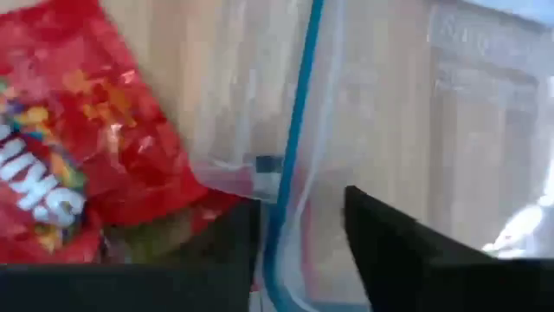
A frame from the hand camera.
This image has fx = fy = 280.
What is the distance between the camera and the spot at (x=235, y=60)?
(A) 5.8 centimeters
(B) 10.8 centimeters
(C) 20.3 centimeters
B
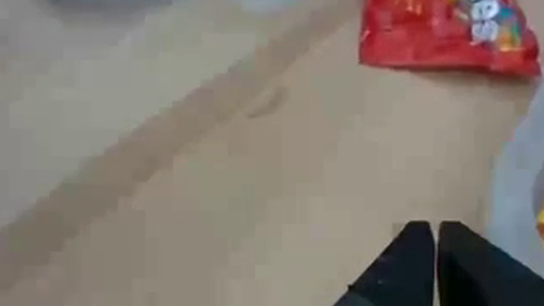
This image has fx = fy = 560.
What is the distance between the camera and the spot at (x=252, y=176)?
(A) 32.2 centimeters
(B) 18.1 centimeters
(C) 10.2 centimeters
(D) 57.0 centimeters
B
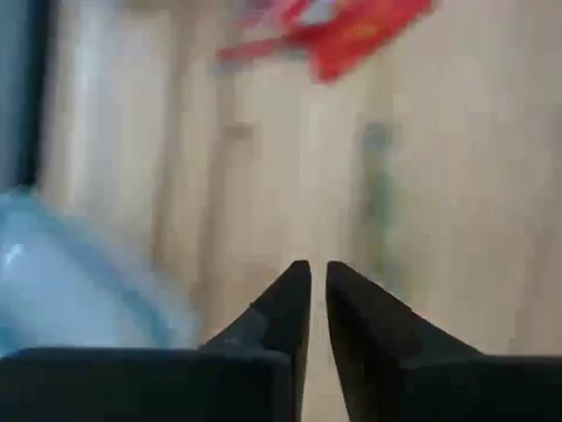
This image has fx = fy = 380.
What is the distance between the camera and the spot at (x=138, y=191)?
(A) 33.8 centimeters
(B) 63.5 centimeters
A
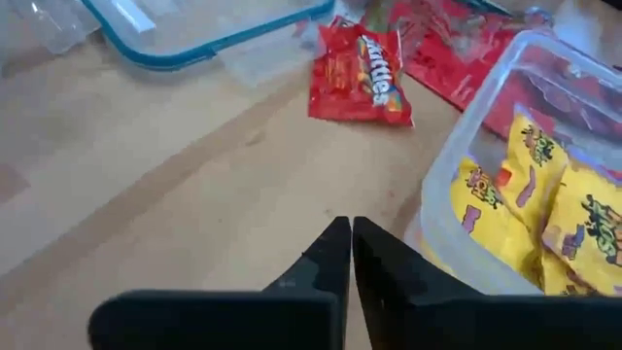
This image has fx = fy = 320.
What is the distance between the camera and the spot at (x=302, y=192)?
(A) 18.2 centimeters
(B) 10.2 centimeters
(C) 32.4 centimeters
A
